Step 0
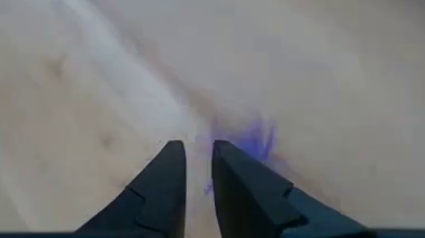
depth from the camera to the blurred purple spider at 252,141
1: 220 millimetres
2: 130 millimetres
2

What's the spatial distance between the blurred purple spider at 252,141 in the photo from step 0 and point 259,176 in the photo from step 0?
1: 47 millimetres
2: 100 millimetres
1

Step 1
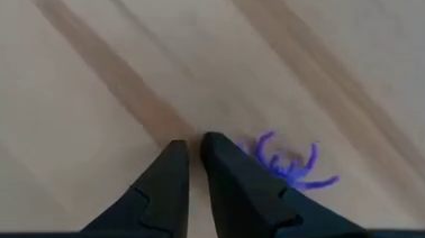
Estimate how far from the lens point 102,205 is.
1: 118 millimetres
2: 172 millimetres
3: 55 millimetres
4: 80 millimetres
1

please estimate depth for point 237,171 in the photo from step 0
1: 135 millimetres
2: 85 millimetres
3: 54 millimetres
2

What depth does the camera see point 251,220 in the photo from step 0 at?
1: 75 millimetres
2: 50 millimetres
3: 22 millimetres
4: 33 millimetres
1

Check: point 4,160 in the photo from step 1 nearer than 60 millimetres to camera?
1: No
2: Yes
1

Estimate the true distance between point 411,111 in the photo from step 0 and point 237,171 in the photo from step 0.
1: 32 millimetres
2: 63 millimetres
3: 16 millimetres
2

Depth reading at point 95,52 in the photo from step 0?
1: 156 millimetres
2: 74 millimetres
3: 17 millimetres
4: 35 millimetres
1

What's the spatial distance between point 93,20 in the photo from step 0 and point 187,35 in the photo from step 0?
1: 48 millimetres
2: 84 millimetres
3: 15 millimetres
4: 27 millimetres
1

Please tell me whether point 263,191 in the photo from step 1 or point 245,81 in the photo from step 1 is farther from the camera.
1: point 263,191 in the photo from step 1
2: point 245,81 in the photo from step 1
2

